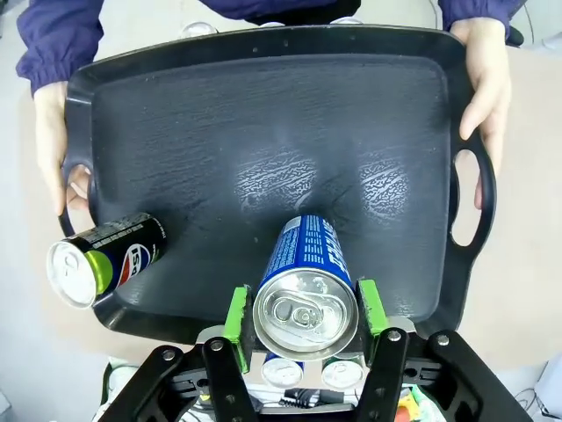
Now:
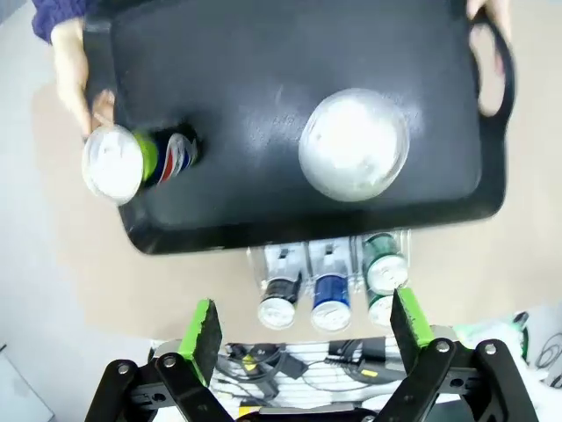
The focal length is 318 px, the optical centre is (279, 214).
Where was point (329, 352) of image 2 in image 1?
[285, 395]
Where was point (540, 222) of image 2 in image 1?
[516, 291]
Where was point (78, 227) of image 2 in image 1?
[47, 236]
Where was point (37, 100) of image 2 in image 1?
[24, 100]
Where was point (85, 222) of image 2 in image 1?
[54, 233]
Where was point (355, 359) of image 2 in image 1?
[311, 403]
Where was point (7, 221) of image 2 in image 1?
out of view
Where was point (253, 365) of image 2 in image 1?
[207, 397]
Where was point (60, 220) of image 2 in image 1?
[31, 225]
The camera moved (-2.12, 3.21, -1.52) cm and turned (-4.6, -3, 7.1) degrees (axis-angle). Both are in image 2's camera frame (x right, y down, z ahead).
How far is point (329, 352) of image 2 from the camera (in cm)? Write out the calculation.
Match in image 1: (285, 395)
Lens distortion: too large to triangulate
Depth by eye ≈ 74.2 cm
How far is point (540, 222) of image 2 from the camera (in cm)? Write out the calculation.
Match in image 1: (516, 291)
Lens distortion: too large to triangulate
Depth by eye ≈ 43.5 cm
